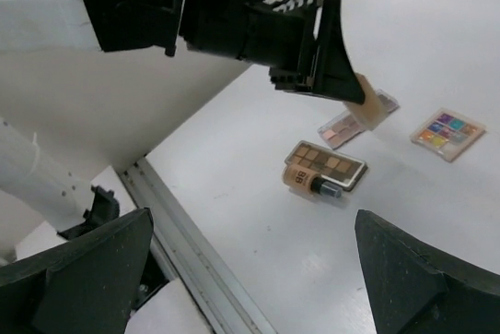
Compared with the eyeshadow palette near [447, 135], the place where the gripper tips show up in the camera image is lower.
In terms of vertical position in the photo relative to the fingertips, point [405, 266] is further down.
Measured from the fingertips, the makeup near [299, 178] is 38.8 cm away.
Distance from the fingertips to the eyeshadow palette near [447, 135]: 44.8 cm.
